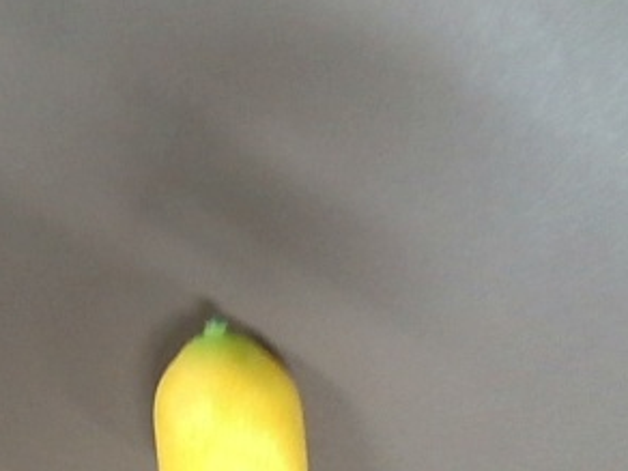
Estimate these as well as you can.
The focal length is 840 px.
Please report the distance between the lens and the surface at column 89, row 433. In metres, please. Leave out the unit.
0.360
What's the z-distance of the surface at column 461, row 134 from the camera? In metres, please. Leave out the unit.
0.314
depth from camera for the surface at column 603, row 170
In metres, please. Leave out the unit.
0.311
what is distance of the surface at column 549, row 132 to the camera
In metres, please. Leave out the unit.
0.311
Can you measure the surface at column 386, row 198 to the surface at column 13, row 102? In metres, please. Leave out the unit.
0.155
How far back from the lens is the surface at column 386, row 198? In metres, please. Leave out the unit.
0.323
